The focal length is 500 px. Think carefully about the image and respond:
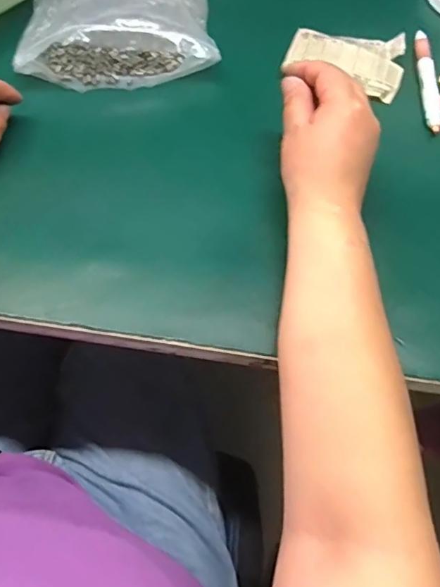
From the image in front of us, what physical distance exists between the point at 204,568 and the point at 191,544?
2.1 centimetres

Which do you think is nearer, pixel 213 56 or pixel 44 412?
pixel 213 56

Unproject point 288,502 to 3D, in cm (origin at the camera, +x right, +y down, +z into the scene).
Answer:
(3.7, 11.6, 29.4)

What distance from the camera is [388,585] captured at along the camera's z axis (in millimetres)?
240

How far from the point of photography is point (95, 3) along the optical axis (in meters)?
0.466

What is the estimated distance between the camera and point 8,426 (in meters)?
0.516

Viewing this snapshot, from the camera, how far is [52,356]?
55.4cm

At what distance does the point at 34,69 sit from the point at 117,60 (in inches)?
3.21

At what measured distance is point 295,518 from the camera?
285mm

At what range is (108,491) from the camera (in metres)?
0.461

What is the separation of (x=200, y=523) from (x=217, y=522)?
4.1cm

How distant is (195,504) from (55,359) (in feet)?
0.697

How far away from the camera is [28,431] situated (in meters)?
0.518

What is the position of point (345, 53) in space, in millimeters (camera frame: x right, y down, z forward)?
(123, -237, 491)

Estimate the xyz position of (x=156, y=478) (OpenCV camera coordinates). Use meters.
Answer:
(-0.060, 0.169, 0.475)

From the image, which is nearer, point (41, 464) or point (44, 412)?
point (41, 464)

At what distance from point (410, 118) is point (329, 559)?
0.382m

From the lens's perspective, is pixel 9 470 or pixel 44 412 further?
pixel 44 412

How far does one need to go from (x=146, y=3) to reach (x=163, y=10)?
1.8 cm

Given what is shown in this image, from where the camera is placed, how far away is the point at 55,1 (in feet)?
1.591

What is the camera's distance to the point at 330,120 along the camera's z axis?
34.2 centimetres
